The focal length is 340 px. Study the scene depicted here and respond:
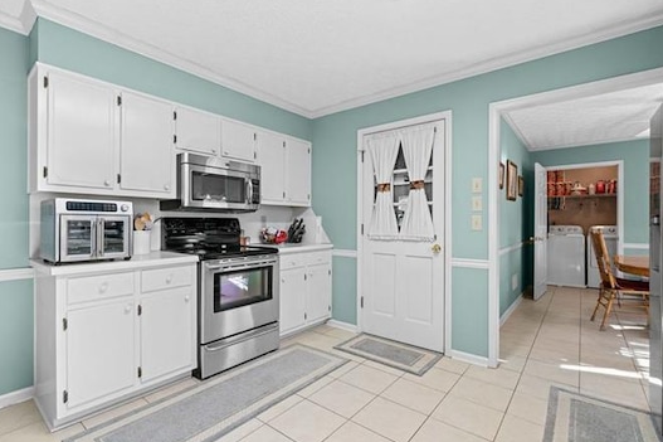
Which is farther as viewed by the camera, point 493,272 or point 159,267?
point 493,272

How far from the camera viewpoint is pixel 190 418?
84.3 inches

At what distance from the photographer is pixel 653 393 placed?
2288mm

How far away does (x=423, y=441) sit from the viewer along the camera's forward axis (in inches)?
79.1

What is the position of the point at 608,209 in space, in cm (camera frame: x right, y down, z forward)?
(567, -22, 743)

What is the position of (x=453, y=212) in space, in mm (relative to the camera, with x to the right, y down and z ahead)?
(1147, -80, 3344)

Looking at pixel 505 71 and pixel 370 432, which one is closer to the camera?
pixel 370 432

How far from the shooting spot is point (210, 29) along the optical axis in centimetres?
251

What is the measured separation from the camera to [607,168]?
290 inches

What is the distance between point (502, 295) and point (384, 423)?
281 cm

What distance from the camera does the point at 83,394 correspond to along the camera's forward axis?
6.72ft

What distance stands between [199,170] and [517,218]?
4.86 metres

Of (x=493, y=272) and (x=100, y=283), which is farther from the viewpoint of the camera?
(x=493, y=272)

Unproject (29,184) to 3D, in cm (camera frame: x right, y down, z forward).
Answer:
(-209, -25, 228)

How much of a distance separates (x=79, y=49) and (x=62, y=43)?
104mm

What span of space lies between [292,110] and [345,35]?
5.31 ft

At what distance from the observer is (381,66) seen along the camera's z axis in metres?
3.17

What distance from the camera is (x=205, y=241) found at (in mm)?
3342

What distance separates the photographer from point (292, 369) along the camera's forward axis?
2.91m

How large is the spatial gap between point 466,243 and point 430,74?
162 cm

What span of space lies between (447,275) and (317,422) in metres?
1.85

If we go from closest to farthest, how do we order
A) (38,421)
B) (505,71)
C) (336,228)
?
(38,421), (505,71), (336,228)

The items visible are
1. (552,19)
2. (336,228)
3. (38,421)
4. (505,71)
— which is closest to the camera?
(38,421)
